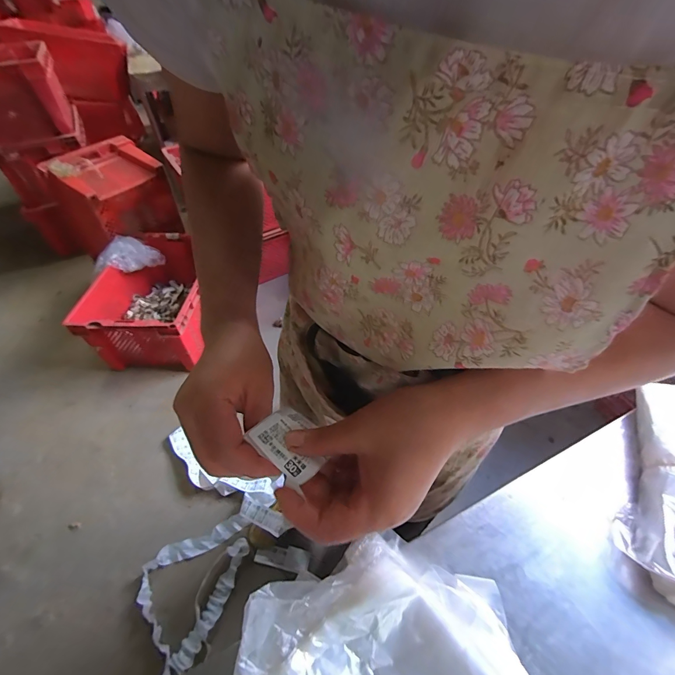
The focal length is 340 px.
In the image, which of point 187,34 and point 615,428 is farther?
point 615,428

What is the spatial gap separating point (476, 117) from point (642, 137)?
0.055 meters

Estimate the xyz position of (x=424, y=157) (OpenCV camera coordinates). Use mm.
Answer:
(36, -75, 143)

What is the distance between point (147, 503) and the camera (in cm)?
105.3

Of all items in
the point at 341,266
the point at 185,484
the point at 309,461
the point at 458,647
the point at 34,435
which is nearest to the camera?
the point at 341,266

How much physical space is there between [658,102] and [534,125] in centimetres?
3.5

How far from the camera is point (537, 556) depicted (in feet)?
1.108

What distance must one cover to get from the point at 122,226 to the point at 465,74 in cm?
161.5

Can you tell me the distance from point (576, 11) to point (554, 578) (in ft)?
1.367

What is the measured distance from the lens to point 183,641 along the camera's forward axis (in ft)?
2.768

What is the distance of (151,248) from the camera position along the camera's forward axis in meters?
1.444

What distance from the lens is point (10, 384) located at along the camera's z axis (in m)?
1.286

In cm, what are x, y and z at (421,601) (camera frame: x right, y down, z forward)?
(6.9, 21.8, 28.4)

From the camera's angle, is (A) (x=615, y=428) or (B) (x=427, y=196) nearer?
(B) (x=427, y=196)

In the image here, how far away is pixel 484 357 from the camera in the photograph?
0.626ft

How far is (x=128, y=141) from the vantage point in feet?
4.844

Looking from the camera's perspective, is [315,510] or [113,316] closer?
[315,510]

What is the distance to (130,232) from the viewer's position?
1431mm

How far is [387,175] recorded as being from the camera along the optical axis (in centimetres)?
15.1

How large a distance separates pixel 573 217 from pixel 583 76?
0.158 feet

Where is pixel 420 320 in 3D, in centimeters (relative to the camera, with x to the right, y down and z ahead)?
(5.1, -1.1, 21.1)

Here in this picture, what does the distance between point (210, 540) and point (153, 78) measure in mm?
2172

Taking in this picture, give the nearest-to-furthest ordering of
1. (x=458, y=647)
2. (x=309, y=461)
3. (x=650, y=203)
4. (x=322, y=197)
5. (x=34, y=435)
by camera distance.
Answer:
(x=650, y=203), (x=322, y=197), (x=309, y=461), (x=458, y=647), (x=34, y=435)
